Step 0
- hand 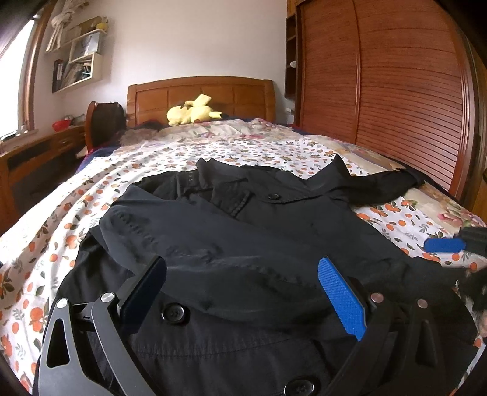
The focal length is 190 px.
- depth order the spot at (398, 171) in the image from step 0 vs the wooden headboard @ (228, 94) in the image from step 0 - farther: the wooden headboard @ (228, 94) in the image from step 0
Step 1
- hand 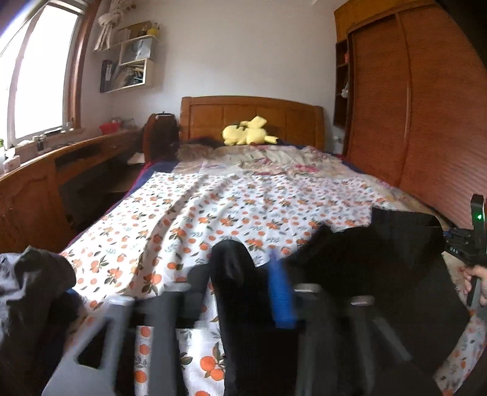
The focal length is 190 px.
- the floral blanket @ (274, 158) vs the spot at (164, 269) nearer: the spot at (164, 269)
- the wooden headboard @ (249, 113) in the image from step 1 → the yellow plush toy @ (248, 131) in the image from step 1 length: 26.4 cm
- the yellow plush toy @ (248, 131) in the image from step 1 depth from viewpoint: 159.8 cm
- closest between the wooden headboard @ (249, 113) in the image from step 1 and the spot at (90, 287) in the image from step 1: the spot at (90, 287) in the image from step 1
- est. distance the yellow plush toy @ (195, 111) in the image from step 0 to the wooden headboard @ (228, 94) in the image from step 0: 43.0 cm
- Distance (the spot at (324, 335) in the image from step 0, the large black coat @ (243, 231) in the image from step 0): 18.5 cm
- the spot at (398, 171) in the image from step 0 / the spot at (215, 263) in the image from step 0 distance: 65.0 cm
